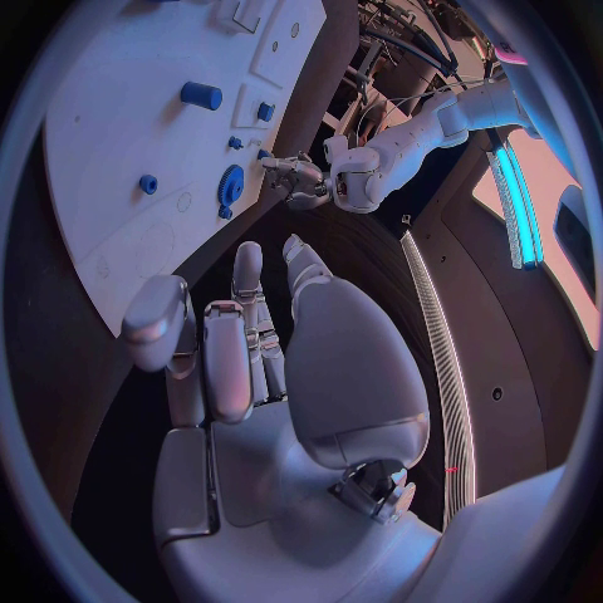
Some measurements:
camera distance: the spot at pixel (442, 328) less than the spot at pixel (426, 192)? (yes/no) yes
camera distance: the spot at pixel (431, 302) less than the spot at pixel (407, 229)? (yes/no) yes
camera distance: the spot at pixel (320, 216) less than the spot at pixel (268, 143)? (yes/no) no
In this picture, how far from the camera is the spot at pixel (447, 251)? I'd say 1.5 m.
